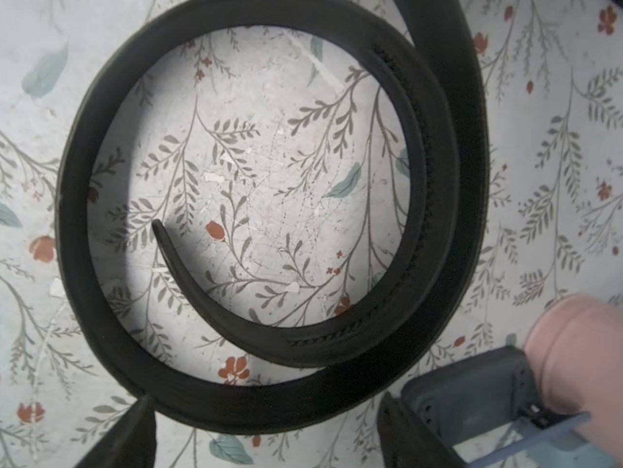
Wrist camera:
How do the spot at pixel (568, 309) and the coil at (451, 173) compare, which is closer to the camera?
The coil at (451, 173)
Let me know the depth of the spot at pixel (342, 28). Answer in cm.
16.2 cm
What's the distance to the spot at pixel (621, 236) from the camera position (cm)?
29.3 cm
Can you tell how far the spot at pixel (265, 343) is from the camera (cm)?
17.6 cm
Guess how far the spot at pixel (73, 200) is from the lens. Answer in cm.
13.1 cm
For this image, determine the depth of the spot at pixel (269, 62). Answer in cm.
16.4 cm
From this vantage point, how far off is the spot at pixel (114, 438) (cm)?
7.1 cm
